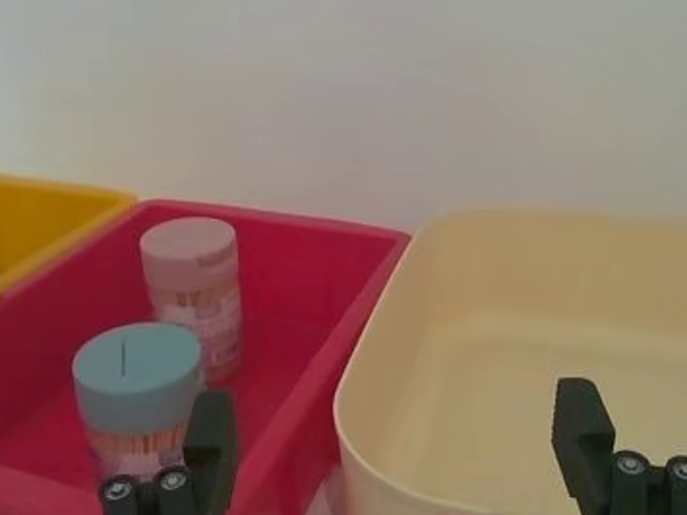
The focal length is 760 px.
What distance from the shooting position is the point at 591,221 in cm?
43.1

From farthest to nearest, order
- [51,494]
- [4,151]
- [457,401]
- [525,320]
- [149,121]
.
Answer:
[4,151]
[149,121]
[525,320]
[457,401]
[51,494]

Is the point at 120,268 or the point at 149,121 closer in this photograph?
the point at 120,268

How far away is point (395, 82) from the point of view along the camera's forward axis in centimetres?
48.6

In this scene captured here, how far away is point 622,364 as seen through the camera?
429mm

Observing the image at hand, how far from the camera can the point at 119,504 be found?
0.473ft

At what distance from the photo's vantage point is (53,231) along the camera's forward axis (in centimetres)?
50.1

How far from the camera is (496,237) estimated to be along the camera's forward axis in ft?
1.47

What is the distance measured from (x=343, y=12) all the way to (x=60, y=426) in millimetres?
292

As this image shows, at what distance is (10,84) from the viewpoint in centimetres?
59.9

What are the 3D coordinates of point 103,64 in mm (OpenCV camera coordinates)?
(-175, -141, 558)

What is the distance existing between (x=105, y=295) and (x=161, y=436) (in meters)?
0.17

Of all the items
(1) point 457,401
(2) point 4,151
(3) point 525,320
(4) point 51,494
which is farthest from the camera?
(2) point 4,151

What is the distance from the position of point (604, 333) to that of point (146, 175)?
1.155 feet

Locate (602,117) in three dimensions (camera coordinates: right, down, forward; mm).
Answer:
(157, -85, 454)

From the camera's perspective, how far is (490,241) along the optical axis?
44.9 centimetres

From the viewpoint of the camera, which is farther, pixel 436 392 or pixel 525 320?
pixel 525 320

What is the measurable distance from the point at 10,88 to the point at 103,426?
40.9 cm

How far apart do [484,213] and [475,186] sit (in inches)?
2.27

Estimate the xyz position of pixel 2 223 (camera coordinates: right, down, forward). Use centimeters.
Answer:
(-22.8, -2.3, 51.3)

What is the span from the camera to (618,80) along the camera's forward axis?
0.44 meters

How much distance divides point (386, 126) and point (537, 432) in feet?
0.73

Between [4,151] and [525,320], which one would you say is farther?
[4,151]
